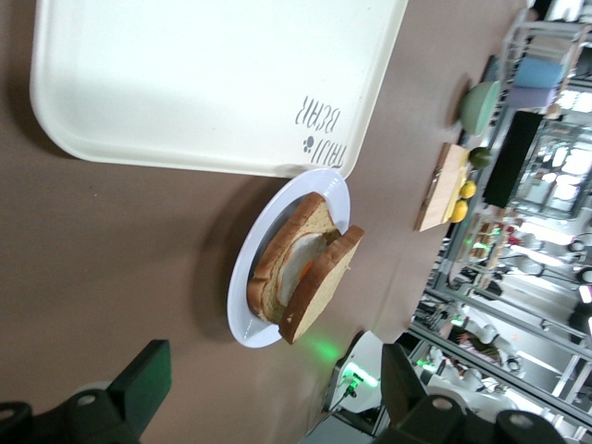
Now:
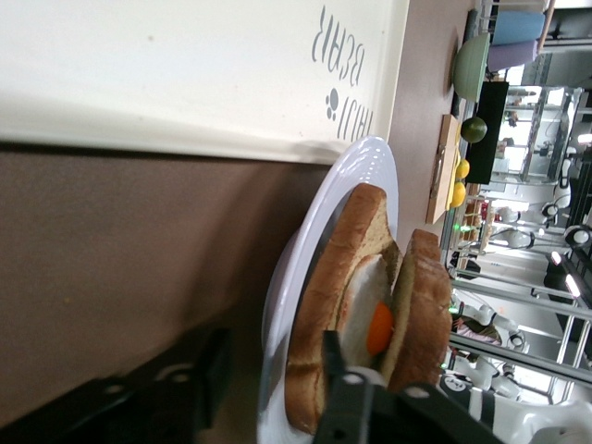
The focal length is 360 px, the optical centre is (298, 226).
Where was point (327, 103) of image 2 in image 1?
[304, 144]
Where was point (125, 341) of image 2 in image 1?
[183, 238]
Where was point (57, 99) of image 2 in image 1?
[181, 152]
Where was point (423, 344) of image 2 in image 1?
[315, 276]
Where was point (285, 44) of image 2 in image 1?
[277, 119]
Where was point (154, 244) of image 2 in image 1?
[200, 203]
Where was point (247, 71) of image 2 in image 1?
[253, 134]
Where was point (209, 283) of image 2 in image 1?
[220, 225]
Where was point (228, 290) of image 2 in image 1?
[229, 231]
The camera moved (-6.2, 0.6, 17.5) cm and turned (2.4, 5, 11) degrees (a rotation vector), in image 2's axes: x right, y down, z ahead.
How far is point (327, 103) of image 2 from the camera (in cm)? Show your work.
In image 1: (304, 144)
Lens distortion: small
Corrected for the turn = (304, 144) rotated by (-2.4, -5, -11) degrees = (259, 163)
Disparity in x = 259 - 327 = -68 px
Pixels from centre = 259 - 298 = -39 px
Depth = (focal length × move right - pixels from centre × move ahead) / disparity = (360 × (-6.2) - (-39) × 17.5) / (-68) = (-2232 - (-682.5)) / (-68) = -1549.5 / (-68) = 22.8 cm
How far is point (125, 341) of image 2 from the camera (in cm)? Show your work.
In image 1: (183, 238)
Lens distortion: small
Corrected for the turn = (183, 238) rotated by (-2.4, -5, -11) degrees = (153, 279)
Disparity in y = 279 - 341 = -62 px
Pixels from centre = 279 - 226 = 53 px
Depth = (focal length × move down - pixels from centre × move ahead) / disparity = (360 × 0.6 - 53 × 17.5) / (-62) = (216 - 927.5) / (-62) = -711.5 / (-62) = 11.5 cm
